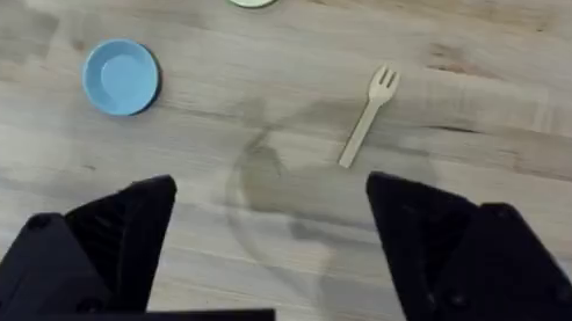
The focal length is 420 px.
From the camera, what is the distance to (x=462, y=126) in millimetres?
450

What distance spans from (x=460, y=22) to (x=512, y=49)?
6.0 centimetres

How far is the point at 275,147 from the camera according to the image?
449mm

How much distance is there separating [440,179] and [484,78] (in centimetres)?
11.3

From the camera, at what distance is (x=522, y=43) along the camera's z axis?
17.46 inches

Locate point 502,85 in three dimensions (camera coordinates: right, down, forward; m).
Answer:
(0.223, -0.078, 0.447)

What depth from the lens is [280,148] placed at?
17.68 inches

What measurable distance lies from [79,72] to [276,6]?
8.64 inches

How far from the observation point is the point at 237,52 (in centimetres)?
44.0

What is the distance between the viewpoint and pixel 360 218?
0.456 m

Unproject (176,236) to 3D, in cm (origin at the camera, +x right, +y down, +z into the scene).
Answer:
(-11.8, 8.3, 45.5)

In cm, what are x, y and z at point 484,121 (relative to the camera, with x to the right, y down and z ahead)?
(20.5, -4.1, 44.9)

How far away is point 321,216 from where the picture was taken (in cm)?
45.6

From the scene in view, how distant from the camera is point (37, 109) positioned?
442mm

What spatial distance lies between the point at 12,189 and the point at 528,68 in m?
0.560

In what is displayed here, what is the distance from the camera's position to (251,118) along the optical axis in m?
0.446

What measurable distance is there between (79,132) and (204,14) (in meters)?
0.184

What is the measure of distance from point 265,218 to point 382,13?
24.6 centimetres
